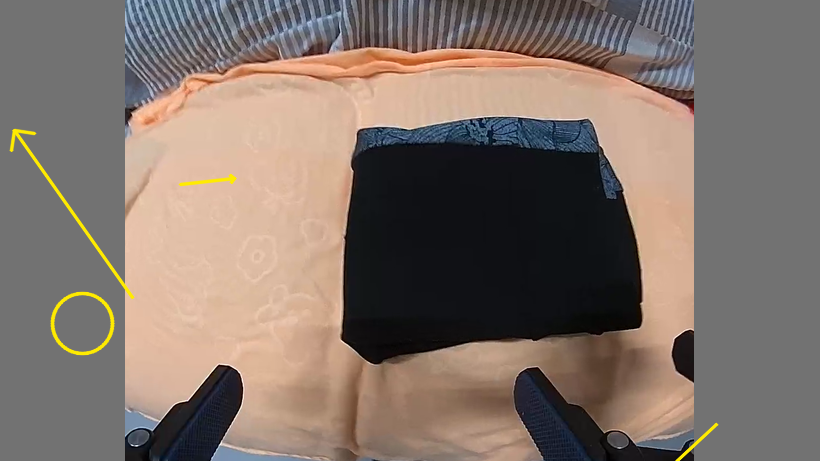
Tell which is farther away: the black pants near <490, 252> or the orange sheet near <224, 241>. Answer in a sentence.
From the camera's viewpoint, the farther of the black pants near <490, 252> and the orange sheet near <224, 241> is the orange sheet.
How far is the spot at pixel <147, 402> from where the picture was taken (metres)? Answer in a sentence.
The spot at pixel <147, 402> appears at a camera distance of 0.275 m.
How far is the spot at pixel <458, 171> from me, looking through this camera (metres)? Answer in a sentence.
The z-distance from the camera to the spot at pixel <458, 171> is 0.264 m.
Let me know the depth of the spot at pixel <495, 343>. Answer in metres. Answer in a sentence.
The spot at pixel <495, 343> appears at a camera distance of 0.285 m.
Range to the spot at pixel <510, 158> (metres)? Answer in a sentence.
The camera sees the spot at pixel <510, 158> at a depth of 0.266 m.
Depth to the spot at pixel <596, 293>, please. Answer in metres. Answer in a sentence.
From where the picture was taken, the spot at pixel <596, 293> is about 0.223 m away.
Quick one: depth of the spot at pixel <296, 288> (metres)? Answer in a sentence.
The spot at pixel <296, 288> appears at a camera distance of 0.314 m.
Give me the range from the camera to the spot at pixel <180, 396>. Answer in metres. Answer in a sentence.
The image puts the spot at pixel <180, 396> at a depth of 0.274 m.
